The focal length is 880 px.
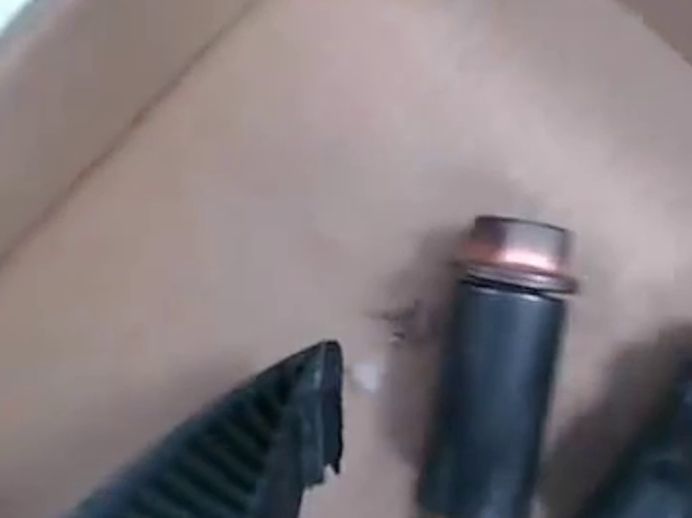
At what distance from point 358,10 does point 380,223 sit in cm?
3.8

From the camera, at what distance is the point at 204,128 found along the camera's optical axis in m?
0.156

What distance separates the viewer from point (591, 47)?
5.91 inches

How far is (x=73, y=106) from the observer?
0.145 m

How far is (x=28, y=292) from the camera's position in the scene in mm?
158

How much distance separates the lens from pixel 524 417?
0.135m

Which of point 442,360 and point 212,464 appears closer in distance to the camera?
point 212,464

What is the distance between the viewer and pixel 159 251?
0.512 feet

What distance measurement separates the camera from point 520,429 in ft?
0.444

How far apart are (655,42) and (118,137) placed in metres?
0.095

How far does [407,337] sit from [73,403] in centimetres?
5.9

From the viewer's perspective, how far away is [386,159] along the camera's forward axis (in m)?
0.153

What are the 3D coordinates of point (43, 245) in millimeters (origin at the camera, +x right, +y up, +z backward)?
(-53, 2, -158)

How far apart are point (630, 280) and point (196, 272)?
7.5cm

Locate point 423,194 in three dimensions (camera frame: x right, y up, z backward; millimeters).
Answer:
(13, 11, -152)

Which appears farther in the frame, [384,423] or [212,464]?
[384,423]

